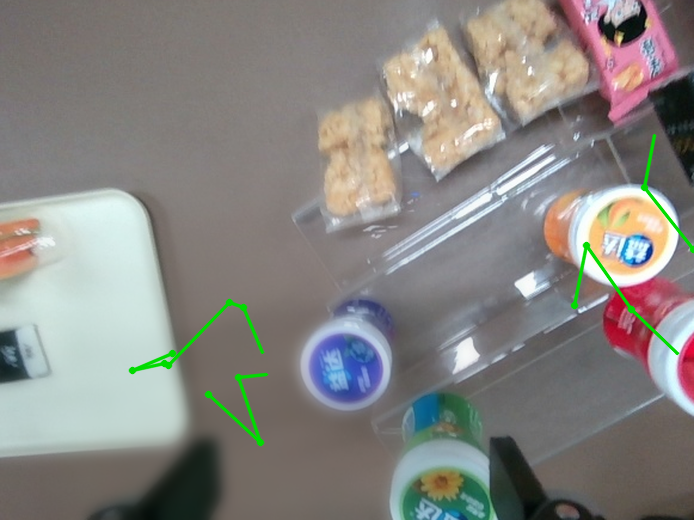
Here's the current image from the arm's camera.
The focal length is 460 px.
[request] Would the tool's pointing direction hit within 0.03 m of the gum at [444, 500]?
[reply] No
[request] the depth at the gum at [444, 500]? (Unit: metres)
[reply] 0.220
